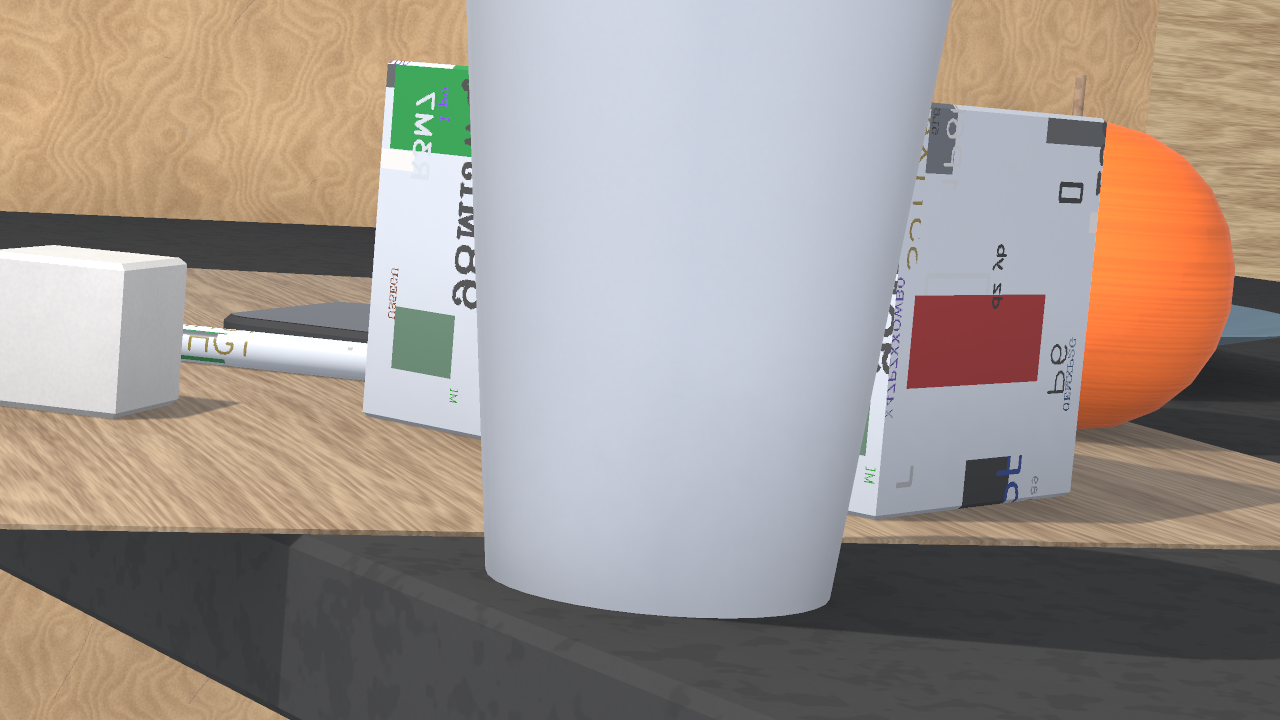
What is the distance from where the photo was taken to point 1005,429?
0.481 meters

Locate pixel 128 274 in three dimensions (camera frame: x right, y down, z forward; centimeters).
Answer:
(-9.8, -1.6, 49.7)

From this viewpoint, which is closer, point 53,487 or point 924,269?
point 53,487

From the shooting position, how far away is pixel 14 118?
1.097 m

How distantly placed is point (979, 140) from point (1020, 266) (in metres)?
0.029

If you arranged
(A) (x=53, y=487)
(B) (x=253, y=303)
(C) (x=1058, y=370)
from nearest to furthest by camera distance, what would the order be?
(A) (x=53, y=487)
(C) (x=1058, y=370)
(B) (x=253, y=303)

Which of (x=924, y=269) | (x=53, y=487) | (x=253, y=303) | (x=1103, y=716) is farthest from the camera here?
(x=253, y=303)

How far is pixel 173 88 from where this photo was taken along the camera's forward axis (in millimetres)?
1137

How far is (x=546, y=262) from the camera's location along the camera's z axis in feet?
1.163

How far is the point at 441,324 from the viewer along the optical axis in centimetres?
51.8

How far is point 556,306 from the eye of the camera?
354mm

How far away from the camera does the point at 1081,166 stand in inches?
19.27

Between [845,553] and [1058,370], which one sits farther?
[1058,370]

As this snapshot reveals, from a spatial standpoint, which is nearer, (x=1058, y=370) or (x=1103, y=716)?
(x=1103, y=716)

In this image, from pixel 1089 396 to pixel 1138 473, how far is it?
44 millimetres

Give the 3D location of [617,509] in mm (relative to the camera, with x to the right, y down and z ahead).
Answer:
(-3, 21, 355)

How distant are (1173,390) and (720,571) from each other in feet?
0.869

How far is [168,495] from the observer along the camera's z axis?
417mm

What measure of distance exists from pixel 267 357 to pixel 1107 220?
19.3 cm

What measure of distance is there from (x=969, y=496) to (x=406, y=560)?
5.19 inches

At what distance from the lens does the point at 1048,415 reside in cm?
49.2

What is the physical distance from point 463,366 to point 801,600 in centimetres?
16.2

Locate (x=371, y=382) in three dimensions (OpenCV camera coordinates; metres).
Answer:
(-0.055, 0.005, 0.531)
